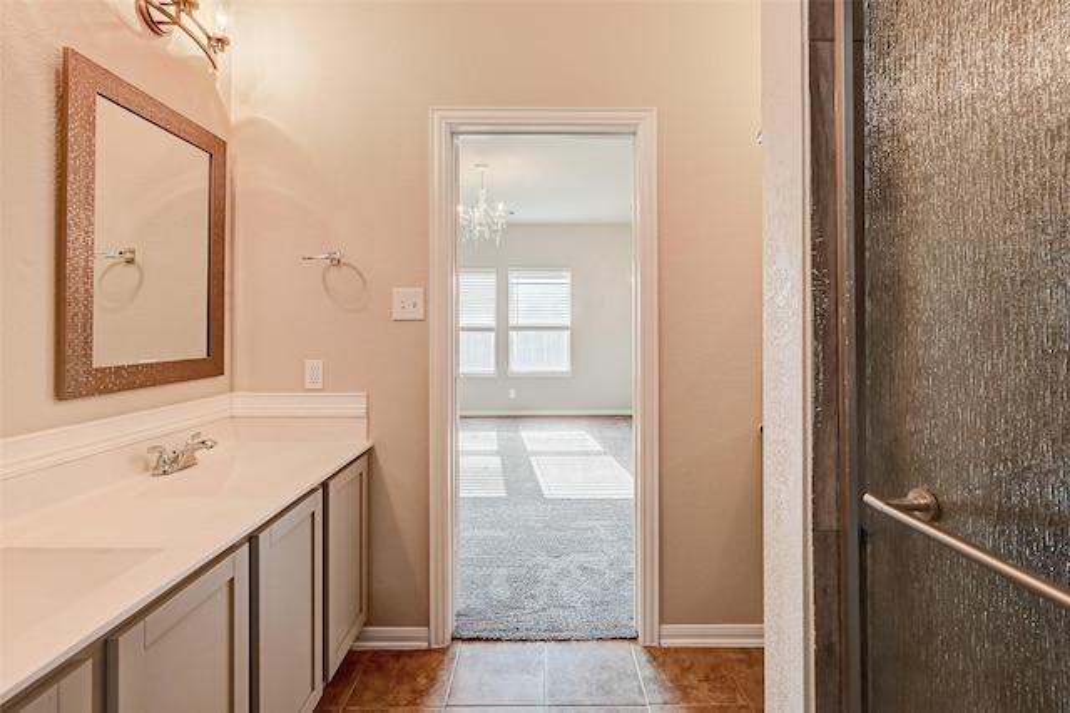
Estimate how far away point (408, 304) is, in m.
2.334
